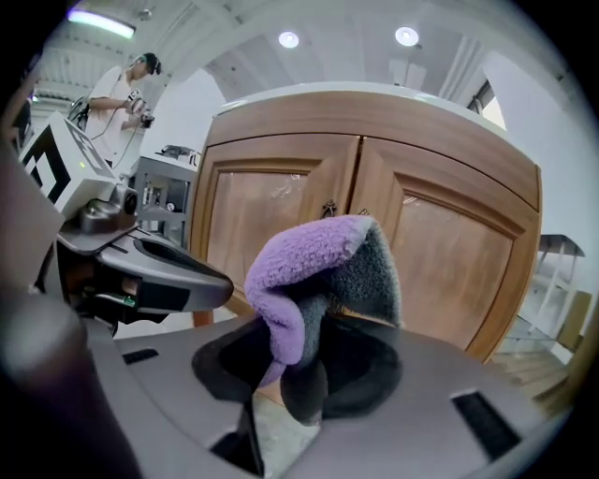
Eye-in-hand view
Could you estimate how far the surface at [289, 181] is from the camera?
166 mm
What's the z-distance of the surface at [316, 128] from the camera?
140 mm
How far back from the lens is the surface at [389, 132]?
112 mm
The surface at [393, 137] closer than 80 mm to the lens?
No
Determine whether the surface at [348, 157] is positioned at a distance of less than 60 mm from the camera.
No
Distance, the surface at [348, 157] to the surface at [389, 132]?
55 mm
